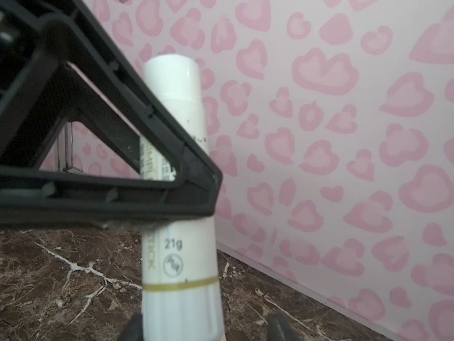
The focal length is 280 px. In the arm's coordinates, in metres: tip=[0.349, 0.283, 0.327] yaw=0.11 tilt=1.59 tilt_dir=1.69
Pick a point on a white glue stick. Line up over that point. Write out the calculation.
White glue stick: pixel (182, 312)
Going straight down, the gripper lands at: (203, 307)
Offset right in the picture ≈ -0.007 m
Offset up in the picture ≈ -0.009 m
Picture right, in the arm's axes = (cos(yaw), sin(yaw)) = (cos(0.11), sin(0.11)) = (0.994, 0.110)
Picture up, in the arm's axes = (-sin(yaw), cos(yaw)) = (-0.110, 0.994)
Move = offset right * picture right + offset up * picture up = -0.007 * (0.994, 0.110) + (-0.009) * (-0.110, 0.994) = (-0.006, -0.010) m
New position = tip + move = (0.349, 0.283) + (-0.006, -0.010) = (0.343, 0.273) m
Length of the move = sqrt((-0.006)^2 + (-0.010)^2) = 0.012 m
Lined up already (within 0.02 m)? 0.012 < 0.02, so yes
